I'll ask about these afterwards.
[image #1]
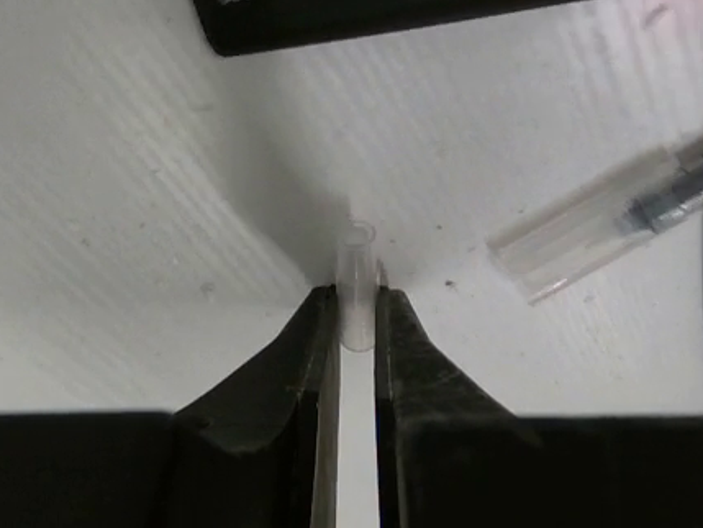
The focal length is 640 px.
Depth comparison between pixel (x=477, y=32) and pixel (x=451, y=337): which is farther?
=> Pixel (x=451, y=337), I'd say.
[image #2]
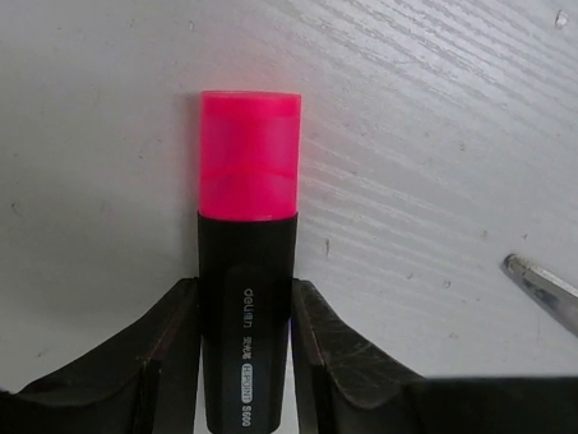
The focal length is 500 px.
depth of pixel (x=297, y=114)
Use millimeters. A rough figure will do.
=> Close to 131 mm.
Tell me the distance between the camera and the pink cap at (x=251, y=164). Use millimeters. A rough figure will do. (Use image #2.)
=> 124 mm or so.
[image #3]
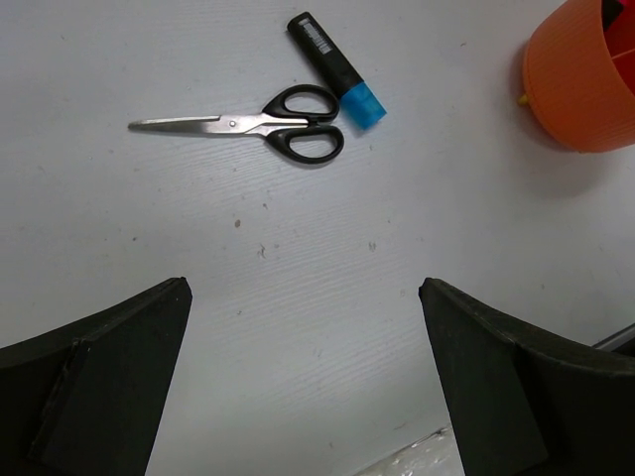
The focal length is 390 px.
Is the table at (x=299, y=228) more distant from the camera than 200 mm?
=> yes
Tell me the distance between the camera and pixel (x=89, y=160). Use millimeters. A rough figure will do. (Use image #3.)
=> Looks like 259 mm.
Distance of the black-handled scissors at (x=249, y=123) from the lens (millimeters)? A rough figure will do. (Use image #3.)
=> Roughly 294 mm from the viewpoint.
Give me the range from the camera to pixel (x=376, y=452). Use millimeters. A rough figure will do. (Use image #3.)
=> Approximately 296 mm.
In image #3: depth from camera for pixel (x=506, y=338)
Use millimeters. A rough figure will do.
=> Around 86 mm.
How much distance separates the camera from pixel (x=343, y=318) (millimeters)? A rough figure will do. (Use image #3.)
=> 301 mm, roughly.
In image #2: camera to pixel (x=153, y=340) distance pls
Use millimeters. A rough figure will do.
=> Depth: 93 mm.
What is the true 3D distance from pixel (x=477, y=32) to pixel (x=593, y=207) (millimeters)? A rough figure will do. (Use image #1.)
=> Looks like 51 mm.
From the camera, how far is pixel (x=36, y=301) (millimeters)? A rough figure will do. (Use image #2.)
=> Depth: 140 mm.
